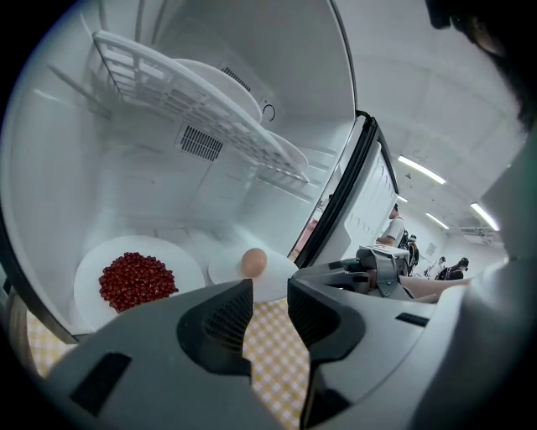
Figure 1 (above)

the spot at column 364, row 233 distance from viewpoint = 15.4 inches
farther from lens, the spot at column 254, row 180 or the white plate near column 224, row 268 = The spot at column 254, row 180
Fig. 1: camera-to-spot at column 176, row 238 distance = 8.3 inches
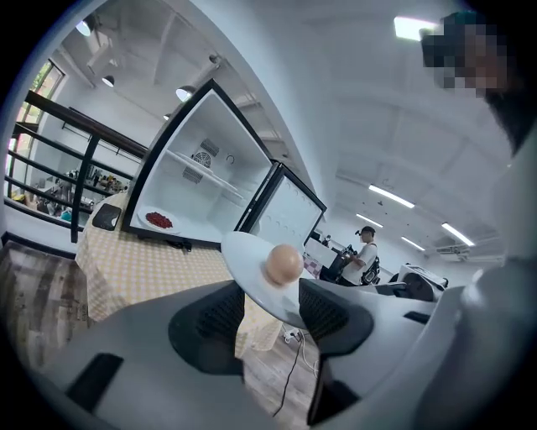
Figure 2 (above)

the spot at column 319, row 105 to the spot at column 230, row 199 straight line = 96.2 inches
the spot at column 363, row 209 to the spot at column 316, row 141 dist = 160.5 inches
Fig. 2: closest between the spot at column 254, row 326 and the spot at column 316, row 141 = The spot at column 254, row 326
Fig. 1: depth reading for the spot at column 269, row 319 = 8.0 inches
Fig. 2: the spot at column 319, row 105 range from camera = 68.3 inches
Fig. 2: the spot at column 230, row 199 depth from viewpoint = 23.4 inches
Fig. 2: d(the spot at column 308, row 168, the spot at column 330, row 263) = 71.8 inches
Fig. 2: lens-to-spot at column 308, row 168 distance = 95.6 inches
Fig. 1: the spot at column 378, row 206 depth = 14.4 inches
